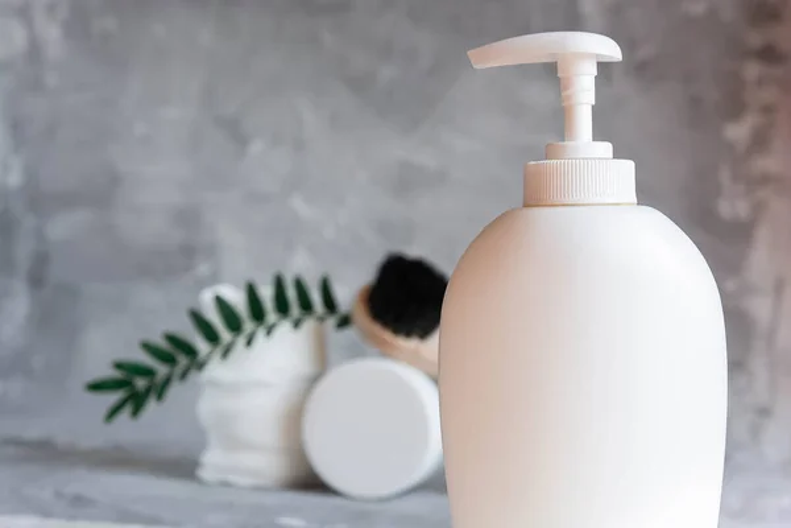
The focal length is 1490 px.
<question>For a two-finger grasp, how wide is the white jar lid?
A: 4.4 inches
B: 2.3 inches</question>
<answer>B</answer>
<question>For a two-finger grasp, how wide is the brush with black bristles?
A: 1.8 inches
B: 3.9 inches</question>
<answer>A</answer>
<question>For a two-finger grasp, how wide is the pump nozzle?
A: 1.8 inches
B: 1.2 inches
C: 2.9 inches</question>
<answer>A</answer>
